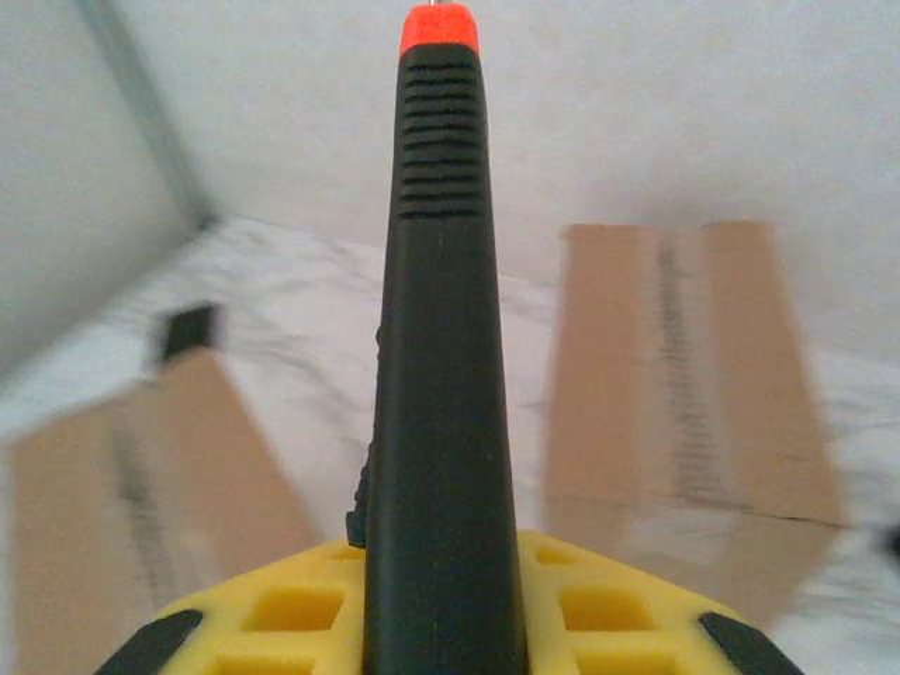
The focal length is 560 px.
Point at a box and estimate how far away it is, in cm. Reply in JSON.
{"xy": [689, 470], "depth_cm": 26.2}
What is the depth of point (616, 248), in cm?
39.2
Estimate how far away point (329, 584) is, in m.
0.073
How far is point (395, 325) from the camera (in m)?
0.068
